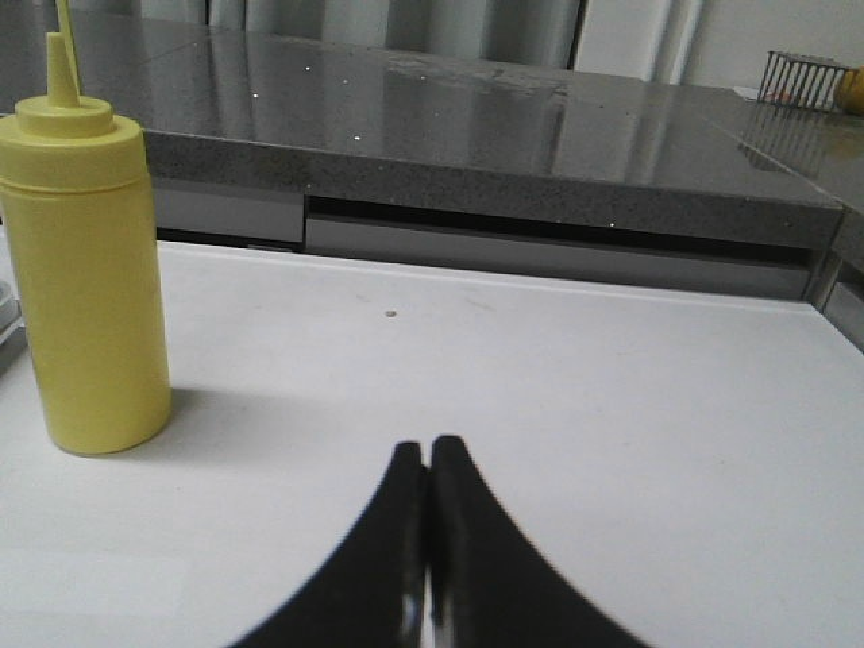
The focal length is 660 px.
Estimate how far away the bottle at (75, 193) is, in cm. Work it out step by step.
Actual size ~ 19.8 cm
Opposite edges: (55, 32), (108, 454)
Apparent size = sqrt((108 - 55)**2 + (454 - 32)**2) = 425 px
Distance = focal length * actual size / apparent size = 660 * 19.8 / 425 = 30.7 cm
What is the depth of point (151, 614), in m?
0.27
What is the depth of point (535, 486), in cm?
35.9
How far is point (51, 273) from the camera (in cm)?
28.6
